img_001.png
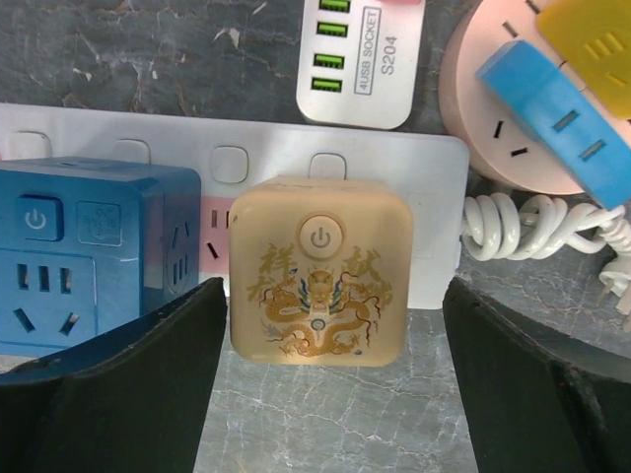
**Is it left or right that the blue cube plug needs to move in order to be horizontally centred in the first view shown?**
Left.

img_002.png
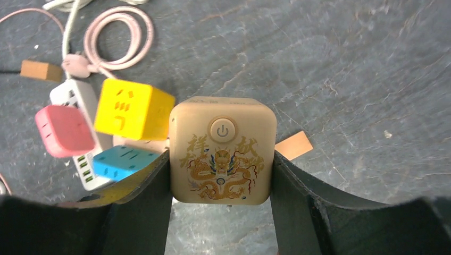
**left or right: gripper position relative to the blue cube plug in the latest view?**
Right.

